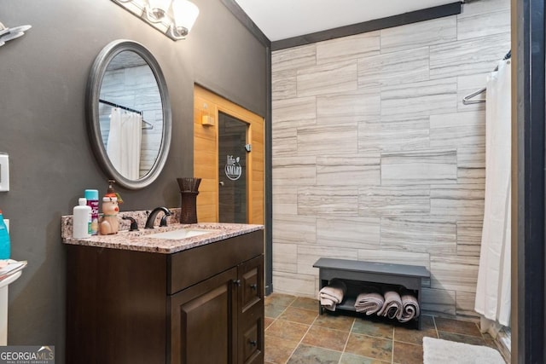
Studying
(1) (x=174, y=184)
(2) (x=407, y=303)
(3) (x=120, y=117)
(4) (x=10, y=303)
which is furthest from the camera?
(2) (x=407, y=303)

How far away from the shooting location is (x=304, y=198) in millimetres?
3160

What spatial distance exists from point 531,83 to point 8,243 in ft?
5.30

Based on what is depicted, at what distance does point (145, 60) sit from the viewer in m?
1.72

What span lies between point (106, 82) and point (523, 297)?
1772mm

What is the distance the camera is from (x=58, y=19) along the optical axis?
1.30 meters

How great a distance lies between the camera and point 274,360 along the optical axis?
2.00 meters

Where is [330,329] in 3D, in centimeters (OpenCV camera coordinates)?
(46, 117, 242)

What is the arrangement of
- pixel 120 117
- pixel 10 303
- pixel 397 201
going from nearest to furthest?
pixel 10 303 < pixel 120 117 < pixel 397 201

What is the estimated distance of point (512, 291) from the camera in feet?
2.68

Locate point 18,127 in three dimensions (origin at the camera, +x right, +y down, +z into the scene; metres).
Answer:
(-0.96, -0.21, 1.15)

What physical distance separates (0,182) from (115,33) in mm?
907

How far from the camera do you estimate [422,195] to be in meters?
2.74

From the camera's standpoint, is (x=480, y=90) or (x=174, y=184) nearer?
(x=174, y=184)

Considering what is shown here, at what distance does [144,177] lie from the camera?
171 centimetres

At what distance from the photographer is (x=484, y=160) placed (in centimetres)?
258

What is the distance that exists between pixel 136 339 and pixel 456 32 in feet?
10.5

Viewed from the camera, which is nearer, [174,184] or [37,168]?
[37,168]

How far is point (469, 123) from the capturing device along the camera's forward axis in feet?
8.57

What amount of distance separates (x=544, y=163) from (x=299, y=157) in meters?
2.51

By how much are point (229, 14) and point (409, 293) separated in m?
2.82

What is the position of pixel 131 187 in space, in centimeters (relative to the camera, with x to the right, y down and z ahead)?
(-74, 3, 161)

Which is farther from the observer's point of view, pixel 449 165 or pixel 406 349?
pixel 449 165
